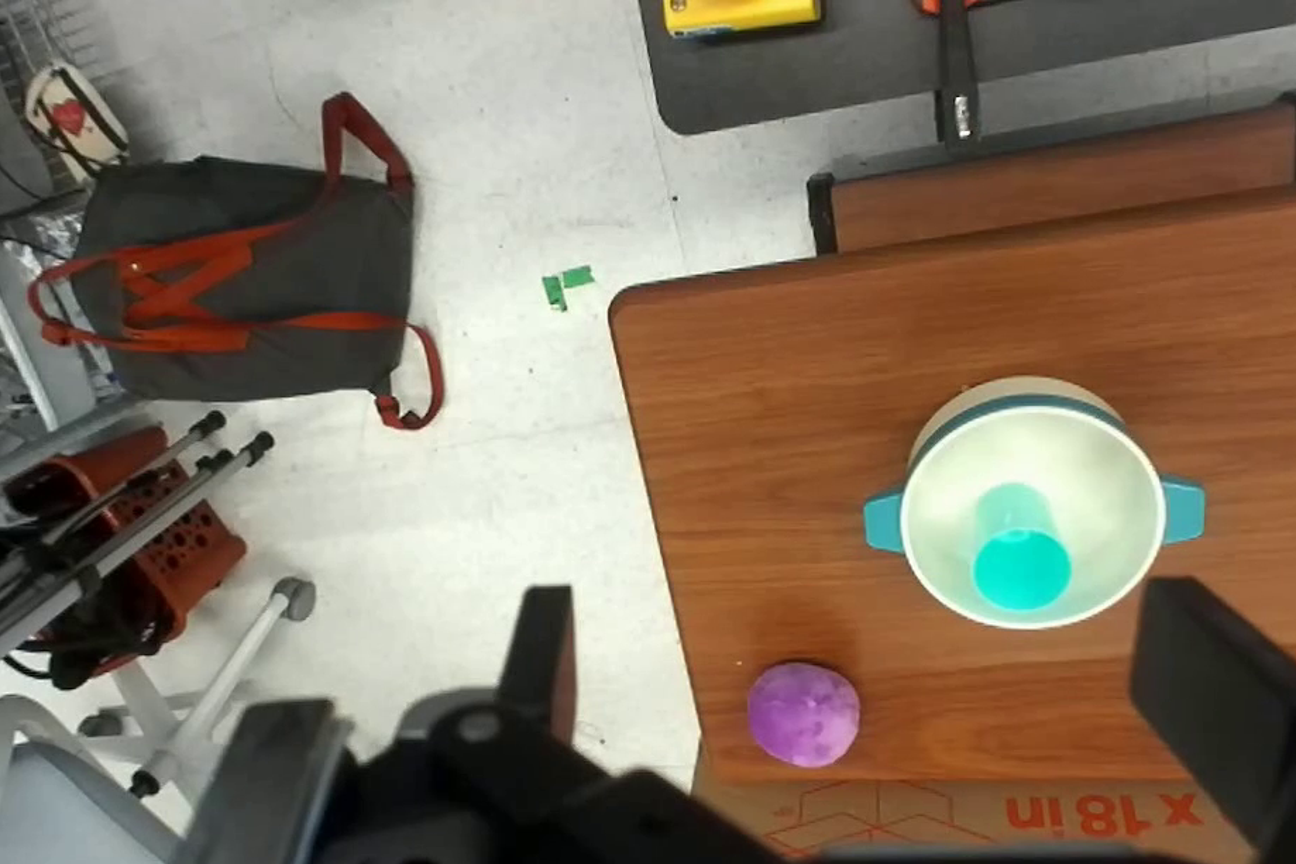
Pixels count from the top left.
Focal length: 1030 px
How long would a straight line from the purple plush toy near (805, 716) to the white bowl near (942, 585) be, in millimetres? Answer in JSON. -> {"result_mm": 124}
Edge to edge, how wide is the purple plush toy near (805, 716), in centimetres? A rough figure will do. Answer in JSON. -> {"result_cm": 7}
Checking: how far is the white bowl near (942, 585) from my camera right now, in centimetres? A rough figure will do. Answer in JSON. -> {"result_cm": 55}
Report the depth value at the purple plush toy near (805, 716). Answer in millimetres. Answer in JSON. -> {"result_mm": 617}
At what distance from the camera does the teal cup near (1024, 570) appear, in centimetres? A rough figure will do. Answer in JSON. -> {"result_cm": 52}
